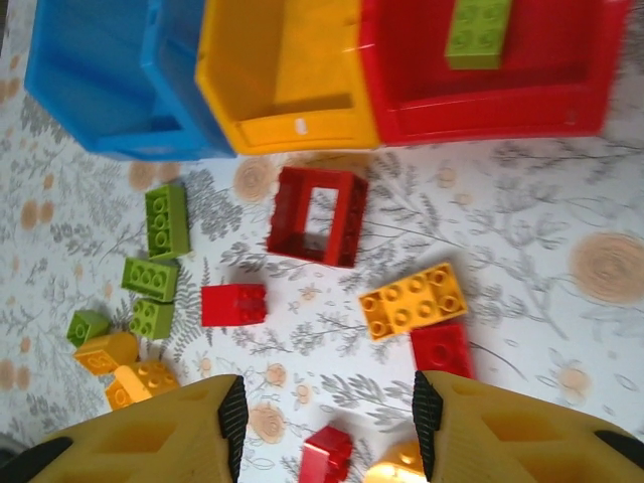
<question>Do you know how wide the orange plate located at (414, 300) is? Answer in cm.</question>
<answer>3.1 centimetres</answer>
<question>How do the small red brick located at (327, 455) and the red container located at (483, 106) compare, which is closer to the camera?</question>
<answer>the red container</answer>
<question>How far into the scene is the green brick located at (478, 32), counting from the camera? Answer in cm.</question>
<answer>23.9 centimetres</answer>
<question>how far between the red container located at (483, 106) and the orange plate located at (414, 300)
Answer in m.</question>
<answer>0.119 metres</answer>
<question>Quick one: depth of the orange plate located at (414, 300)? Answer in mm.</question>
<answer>244 millimetres</answer>
